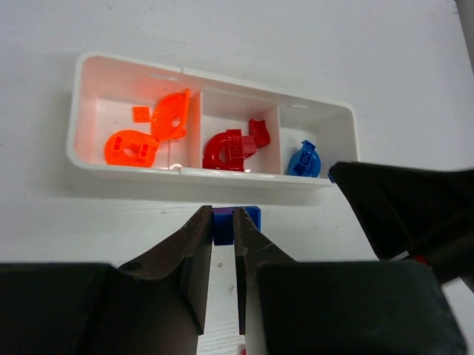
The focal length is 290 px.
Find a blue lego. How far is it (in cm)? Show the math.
Position in the image: (305, 162)
Edges: (291, 156), (320, 162)
Apparent size = √((320 - 291)² + (162 - 156)²) = 30 px
Physical size ≈ 3.7 cm
Depth = focal length · physical size / apparent size = 290 · 3.7 / 30 = 35.8 cm
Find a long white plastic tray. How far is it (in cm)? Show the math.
Position in the image: (112, 84)
Edges: (71, 111), (357, 147)
Apparent size = √((357 - 71)² + (147 - 111)²) = 288 px
Physical size ≈ 28.0 cm
Depth = focal length · physical size / apparent size = 290 · 28.0 / 288 = 28.2 cm
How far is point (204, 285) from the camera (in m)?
0.106
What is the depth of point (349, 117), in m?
0.330
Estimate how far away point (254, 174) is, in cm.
26.2
